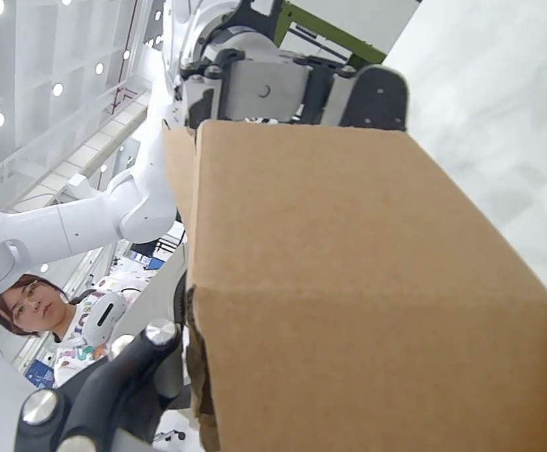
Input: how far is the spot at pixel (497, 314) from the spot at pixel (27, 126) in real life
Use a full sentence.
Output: Measured in 3D, the distance from the spot at pixel (27, 126) to the spot at pixel (497, 314) is 5670 mm.
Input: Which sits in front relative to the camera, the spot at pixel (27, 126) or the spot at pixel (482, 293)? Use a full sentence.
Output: Between the spot at pixel (27, 126) and the spot at pixel (482, 293), the one closer to the camera is the spot at pixel (482, 293).
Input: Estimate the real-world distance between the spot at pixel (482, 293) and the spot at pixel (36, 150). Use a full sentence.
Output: Taking depth into account, the spot at pixel (482, 293) and the spot at pixel (36, 150) are 5738 mm apart.
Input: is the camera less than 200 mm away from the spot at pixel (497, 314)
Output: yes
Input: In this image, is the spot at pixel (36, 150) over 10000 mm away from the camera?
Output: no
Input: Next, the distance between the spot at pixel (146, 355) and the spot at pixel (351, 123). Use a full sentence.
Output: Taking depth into account, the spot at pixel (146, 355) and the spot at pixel (351, 123) are 188 mm apart.
